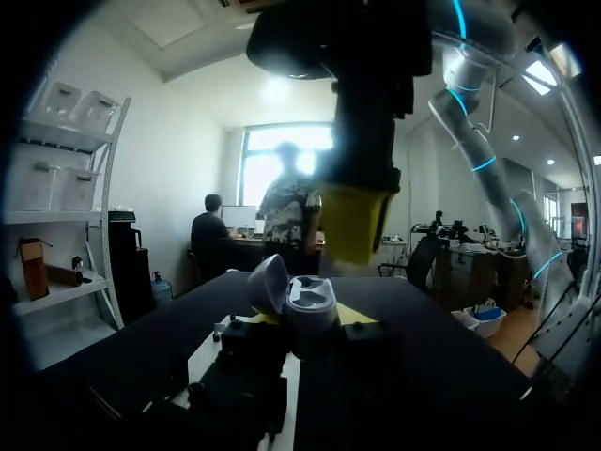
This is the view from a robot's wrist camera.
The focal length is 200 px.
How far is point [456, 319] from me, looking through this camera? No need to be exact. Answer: 31 centimeters
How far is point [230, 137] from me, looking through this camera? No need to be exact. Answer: 286 centimeters
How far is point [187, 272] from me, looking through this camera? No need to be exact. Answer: 212 centimeters
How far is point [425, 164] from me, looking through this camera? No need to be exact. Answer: 243 centimeters
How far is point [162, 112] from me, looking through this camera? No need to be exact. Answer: 139 centimeters
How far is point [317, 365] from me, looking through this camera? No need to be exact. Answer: 23 centimeters
